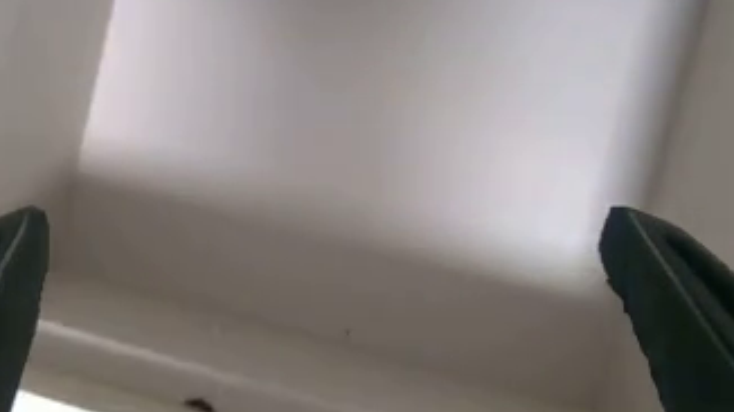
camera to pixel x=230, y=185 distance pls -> 43.7 cm
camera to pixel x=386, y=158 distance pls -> 43.8 cm
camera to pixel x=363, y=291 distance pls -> 43.2 cm
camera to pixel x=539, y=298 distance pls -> 42.8 cm
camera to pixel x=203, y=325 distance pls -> 36.9 cm
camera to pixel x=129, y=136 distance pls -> 43.7 cm
